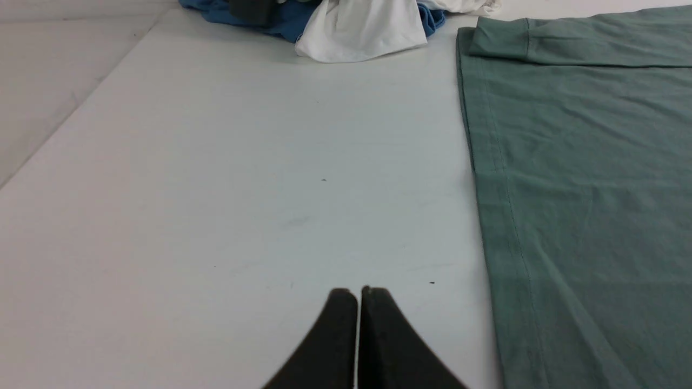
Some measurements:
Q1. Compute the depth of the surface at (190,219) in camera coordinates. Answer in cm.
A1. 34.4 cm.

Q2. The surface at (150,197): less than 20 cm from camera? Reply YES or NO.
A2. NO.

Q3. So which is further, the surface at (248,199) or the surface at (600,277)?
A3. The surface at (248,199).

Q4. What depth does the camera see the surface at (644,27) at? Answer in cm.
A4. 53.0 cm.

Q5. what's the real distance the surface at (248,199) to the surface at (381,264)
Answer in cm.
A5. 11.8 cm.

Q6. What's the depth of the surface at (381,264) in this frame? Answer in cm.
A6. 29.7 cm.

